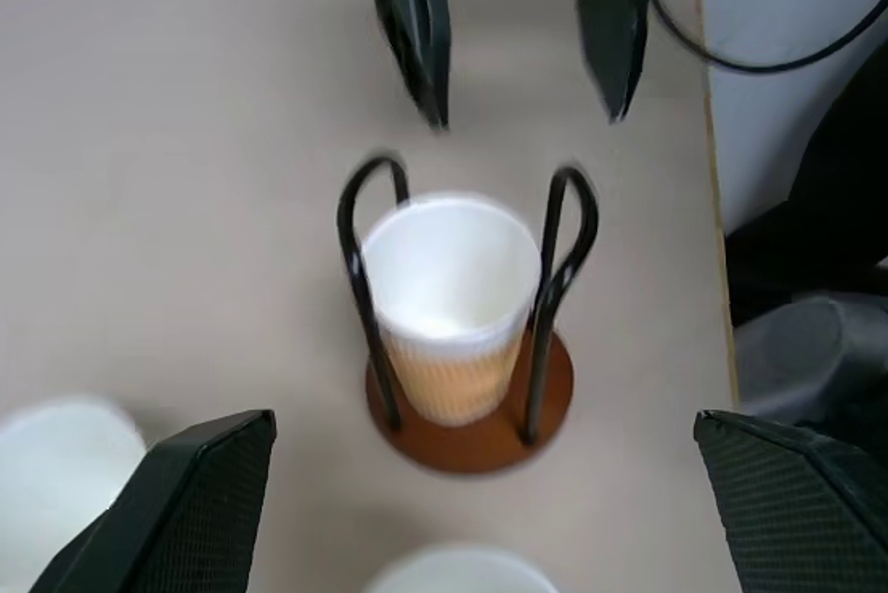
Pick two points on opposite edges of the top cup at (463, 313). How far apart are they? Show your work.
True span ≈ 10.3 cm
Endpoints: (438, 195), (485, 415)
Span in the image = sqrt((485 - 438)^2 + (415 - 195)^2) = 225 px
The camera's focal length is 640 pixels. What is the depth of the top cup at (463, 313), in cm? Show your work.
Depth = focal length * true span / span in the image = 640 * 10.3 / 225 = 29.3 cm
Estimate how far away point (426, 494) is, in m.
0.304
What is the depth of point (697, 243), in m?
0.364
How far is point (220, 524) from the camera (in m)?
0.079
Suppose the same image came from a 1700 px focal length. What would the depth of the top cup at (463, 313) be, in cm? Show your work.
Depth = focal length * true span / span in the image = 1700 * 10.3 / 225 = 77.8 cm
